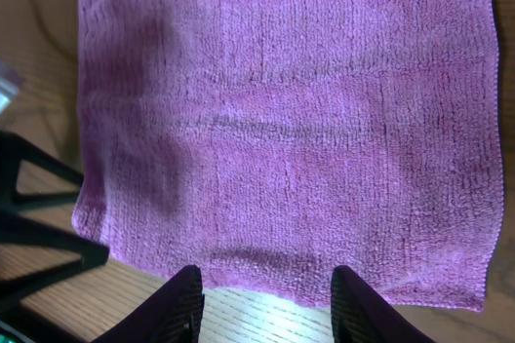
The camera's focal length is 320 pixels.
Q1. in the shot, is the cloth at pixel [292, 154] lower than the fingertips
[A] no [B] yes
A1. [A] no

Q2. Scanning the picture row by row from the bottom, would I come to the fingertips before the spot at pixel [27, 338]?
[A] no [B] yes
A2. [A] no

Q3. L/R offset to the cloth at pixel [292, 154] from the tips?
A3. 0.018m right

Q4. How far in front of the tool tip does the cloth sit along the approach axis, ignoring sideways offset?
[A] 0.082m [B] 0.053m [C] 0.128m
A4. [C] 0.128m

